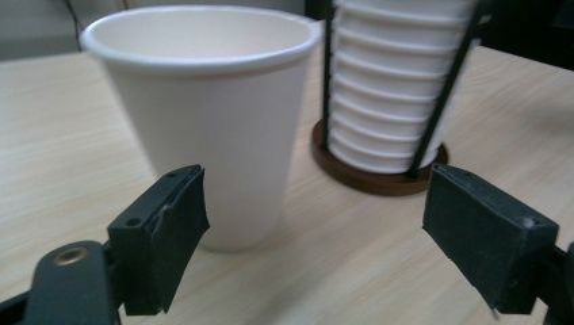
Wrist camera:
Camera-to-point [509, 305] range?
About 6.7 centimeters
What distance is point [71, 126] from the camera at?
About 25.5 centimeters
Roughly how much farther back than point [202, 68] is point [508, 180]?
About 13.3 centimeters
